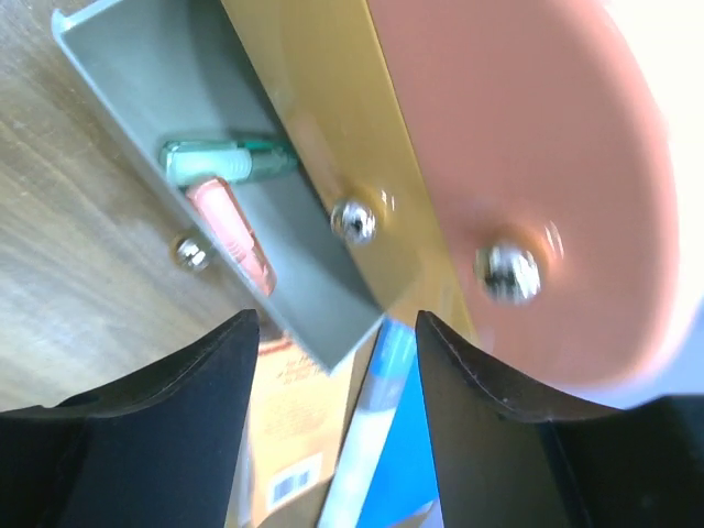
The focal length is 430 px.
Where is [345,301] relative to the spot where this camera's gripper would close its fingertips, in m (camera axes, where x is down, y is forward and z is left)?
(0.003, 0.142, 0.000)

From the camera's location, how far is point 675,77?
0.093 metres

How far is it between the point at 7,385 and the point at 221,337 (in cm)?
21.3

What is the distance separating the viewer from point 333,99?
154 mm

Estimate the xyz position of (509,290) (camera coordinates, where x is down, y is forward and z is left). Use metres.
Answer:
(0.007, 0.135, -0.049)

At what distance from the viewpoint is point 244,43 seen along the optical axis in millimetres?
171

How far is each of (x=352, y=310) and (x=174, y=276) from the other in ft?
0.397

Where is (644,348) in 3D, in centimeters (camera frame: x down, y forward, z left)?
(2.5, 13.7, -9.3)

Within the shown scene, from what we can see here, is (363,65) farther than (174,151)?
No

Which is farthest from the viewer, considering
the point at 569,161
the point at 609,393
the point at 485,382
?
the point at 609,393

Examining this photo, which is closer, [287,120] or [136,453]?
[136,453]

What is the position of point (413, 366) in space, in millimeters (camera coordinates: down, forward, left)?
(107, 470, -63)

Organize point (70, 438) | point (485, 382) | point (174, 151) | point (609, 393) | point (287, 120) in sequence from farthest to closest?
point (174, 151) → point (287, 120) → point (609, 393) → point (485, 382) → point (70, 438)

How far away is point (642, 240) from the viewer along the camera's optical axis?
0.362ft

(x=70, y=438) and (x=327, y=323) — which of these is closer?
(x=70, y=438)

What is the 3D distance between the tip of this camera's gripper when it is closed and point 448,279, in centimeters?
6.3

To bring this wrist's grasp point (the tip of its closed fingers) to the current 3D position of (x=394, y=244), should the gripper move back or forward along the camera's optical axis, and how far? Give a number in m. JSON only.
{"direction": "forward", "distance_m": 0.051}

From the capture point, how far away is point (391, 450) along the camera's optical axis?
19.64 inches

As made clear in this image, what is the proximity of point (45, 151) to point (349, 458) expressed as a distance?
38.6cm

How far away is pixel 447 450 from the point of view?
0.105 m

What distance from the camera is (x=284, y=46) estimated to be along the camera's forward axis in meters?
0.153

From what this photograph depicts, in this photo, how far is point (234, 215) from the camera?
25.0cm

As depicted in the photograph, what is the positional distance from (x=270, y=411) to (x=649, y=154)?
31.9 cm

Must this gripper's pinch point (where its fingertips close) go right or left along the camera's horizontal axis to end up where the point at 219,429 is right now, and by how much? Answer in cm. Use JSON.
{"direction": "left", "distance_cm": 2.8}

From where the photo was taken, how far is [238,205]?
0.254 m

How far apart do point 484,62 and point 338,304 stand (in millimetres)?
205

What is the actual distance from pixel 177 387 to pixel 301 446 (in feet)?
1.093
